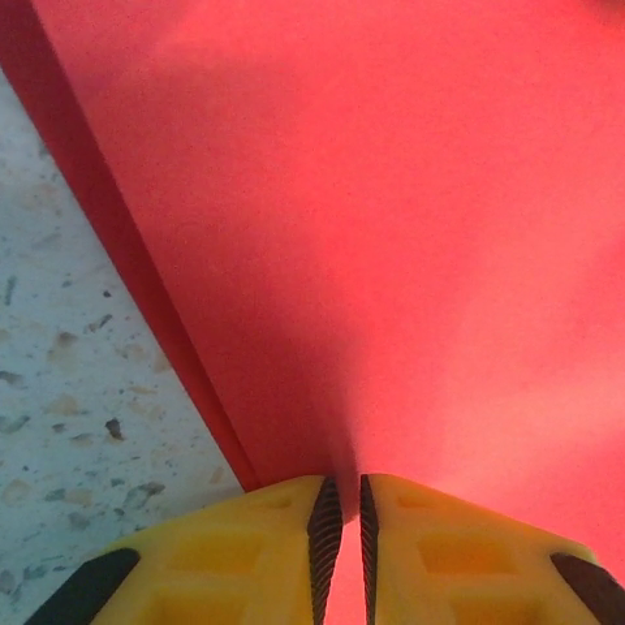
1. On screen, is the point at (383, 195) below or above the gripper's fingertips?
Above
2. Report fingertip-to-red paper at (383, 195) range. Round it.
Approx. 5 cm
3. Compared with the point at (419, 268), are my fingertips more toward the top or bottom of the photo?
Bottom
